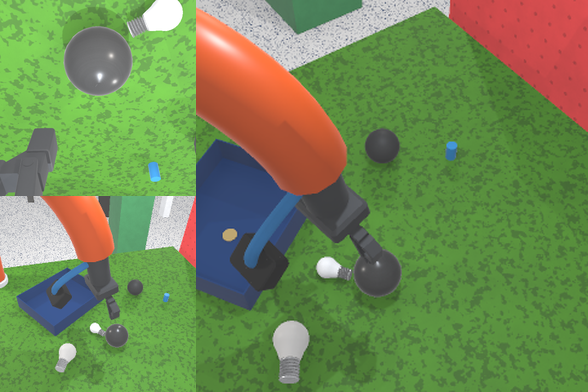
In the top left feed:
How far into the scene is the ball @ (98, 60), counting from the camera?
(A) 3.7 inches (B) 8.3 inches (C) 12.5 inches (D) 5.6 inches
B
How much distance separates the camera from the bulb @ (157, 17)?
(A) 32.5 inches (B) 16.8 inches (C) 8.7 inches
C
How far from the camera would you say point (79, 96) is?
(A) 12.7 inches (B) 24.8 inches
A
In this picture, how far from the camera is the cap @ (154, 172)?
(A) 7.7 inches (B) 16.6 inches
B
how far away is point (127, 176) from the camera in this shot
(A) 112.4 inches (B) 61.5 inches (C) 18.4 inches (D) 33.7 inches
C
